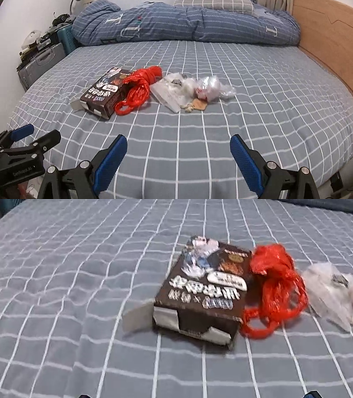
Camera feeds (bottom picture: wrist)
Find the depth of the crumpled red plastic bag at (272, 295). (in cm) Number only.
30.0
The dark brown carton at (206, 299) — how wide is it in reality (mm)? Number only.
89
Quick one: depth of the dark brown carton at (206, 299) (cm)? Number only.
25.5
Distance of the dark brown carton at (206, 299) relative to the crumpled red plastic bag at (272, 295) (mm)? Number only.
94
